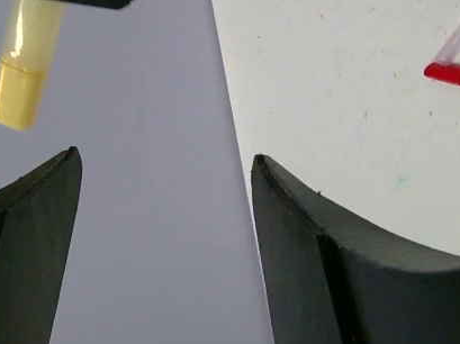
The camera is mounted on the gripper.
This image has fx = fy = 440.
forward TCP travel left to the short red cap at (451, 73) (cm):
12.7
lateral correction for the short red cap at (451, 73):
right
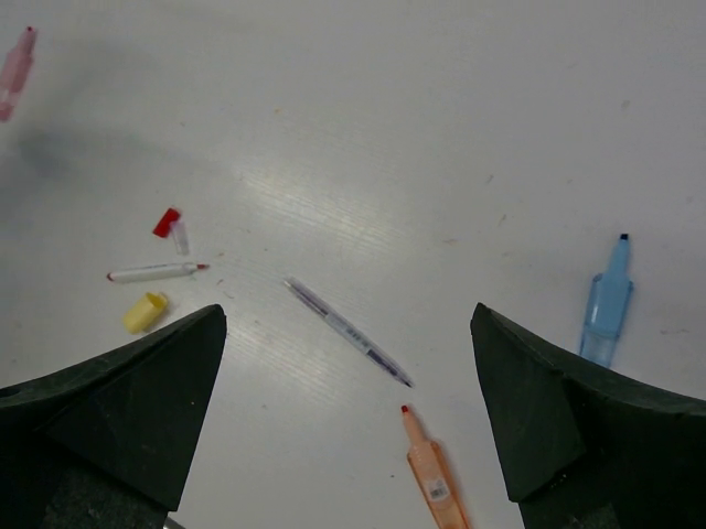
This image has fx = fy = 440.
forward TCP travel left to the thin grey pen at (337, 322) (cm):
12.3
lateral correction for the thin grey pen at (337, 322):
left
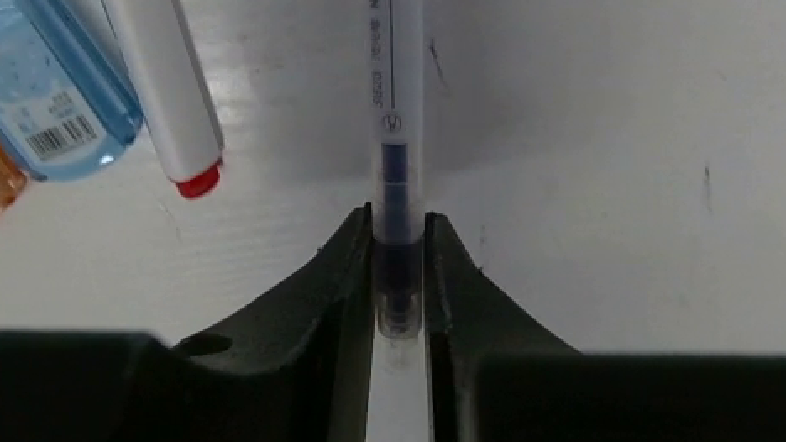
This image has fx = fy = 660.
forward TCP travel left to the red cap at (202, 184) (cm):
0.7
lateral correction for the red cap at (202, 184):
left
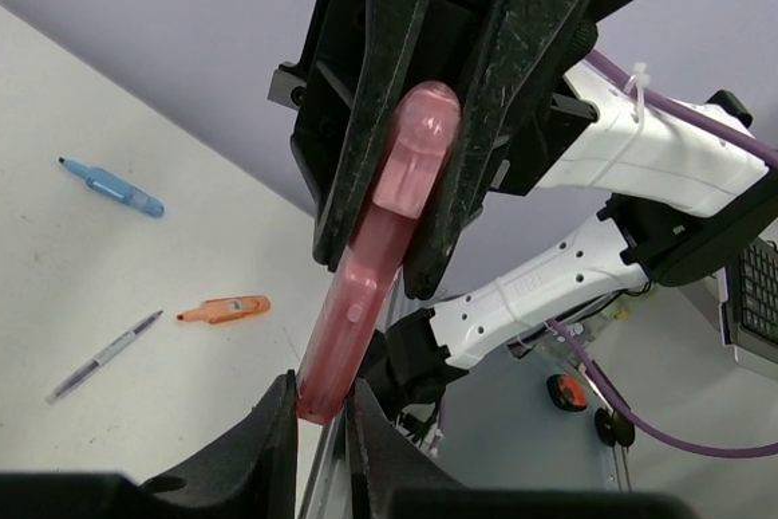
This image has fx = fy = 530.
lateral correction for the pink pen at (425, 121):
right
